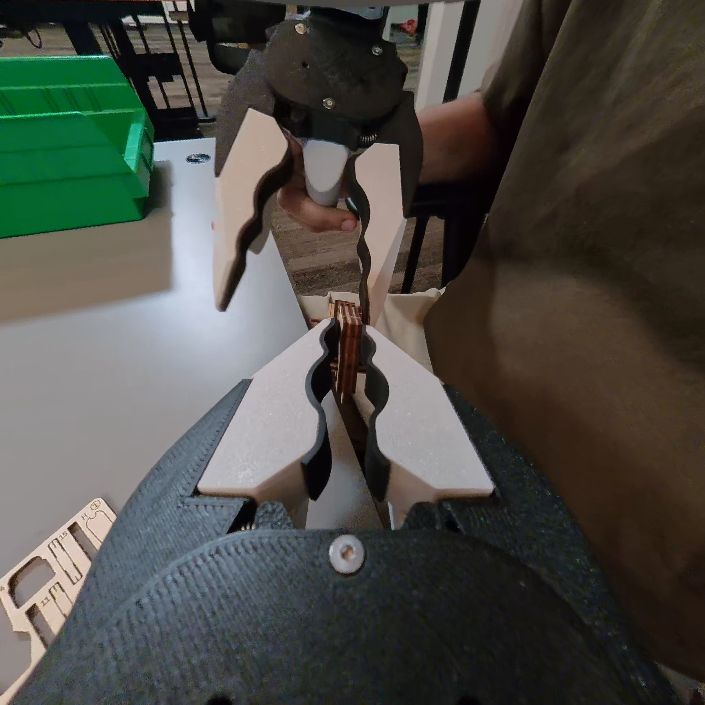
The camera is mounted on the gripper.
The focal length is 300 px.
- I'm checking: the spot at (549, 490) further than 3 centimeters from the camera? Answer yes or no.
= yes
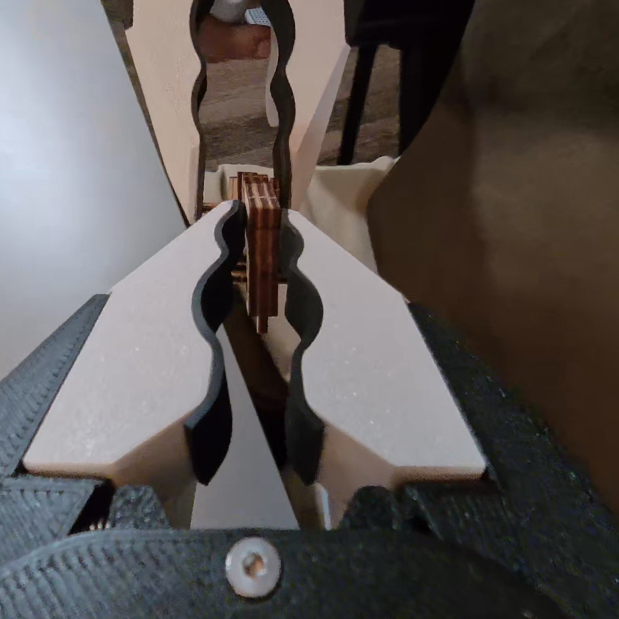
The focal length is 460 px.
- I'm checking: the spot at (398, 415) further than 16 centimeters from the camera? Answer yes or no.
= no
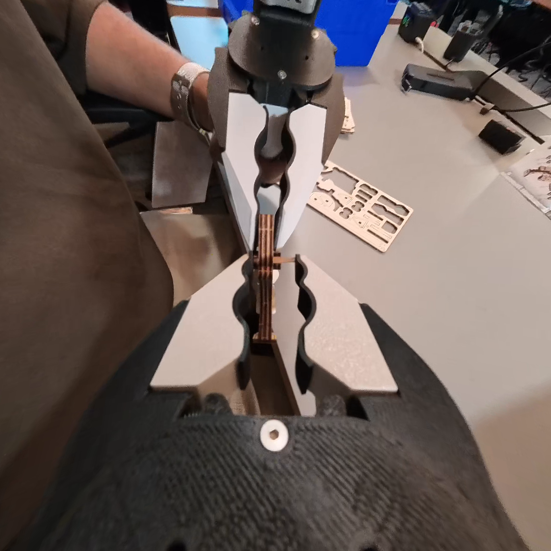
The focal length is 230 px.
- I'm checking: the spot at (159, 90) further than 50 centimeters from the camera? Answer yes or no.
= no
